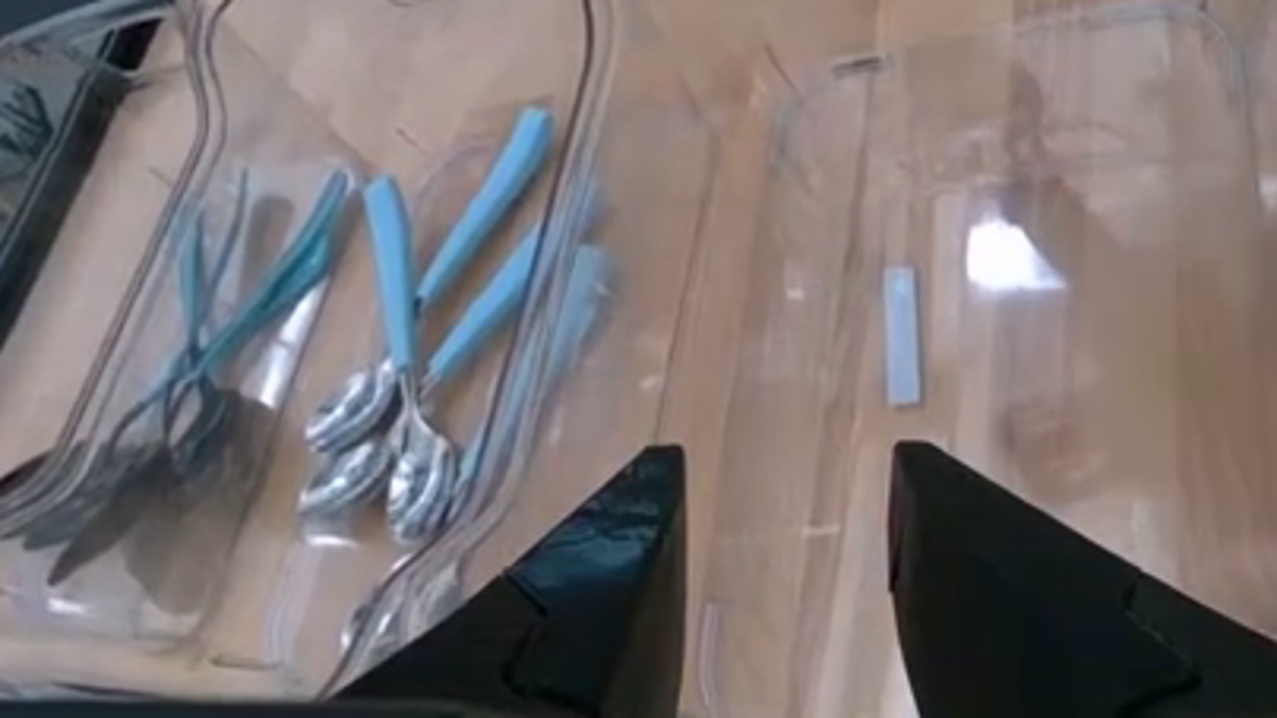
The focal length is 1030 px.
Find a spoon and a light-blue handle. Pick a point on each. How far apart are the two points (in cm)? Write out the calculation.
Spoon: at (358, 406), depth ≈ 38.8 cm
Light-blue handle: at (519, 166), depth ≈ 40.5 cm
Difference in the image plane ≈ 11.0 cm
Depth difference = 40.5 − 38.8 = 1.7 cm
Straight-line distance = √(difference in the image plane² + depth difference²) = √(11.0² + 1.7²) = 11.1 cm
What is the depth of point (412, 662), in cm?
6.3
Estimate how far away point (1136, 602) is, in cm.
7.0
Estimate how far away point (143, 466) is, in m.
0.43
